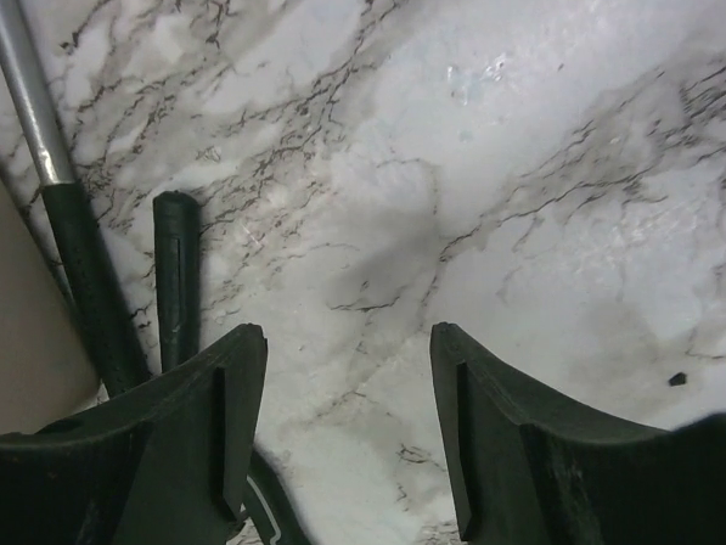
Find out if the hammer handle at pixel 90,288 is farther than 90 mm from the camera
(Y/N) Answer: Y.
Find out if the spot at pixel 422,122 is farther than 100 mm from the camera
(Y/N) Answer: Y.
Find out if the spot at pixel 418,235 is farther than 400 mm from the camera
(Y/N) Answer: N.
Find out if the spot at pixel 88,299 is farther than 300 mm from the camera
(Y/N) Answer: N.
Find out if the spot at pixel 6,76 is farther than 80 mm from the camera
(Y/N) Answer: Y.
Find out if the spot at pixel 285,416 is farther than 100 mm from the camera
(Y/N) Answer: Y.
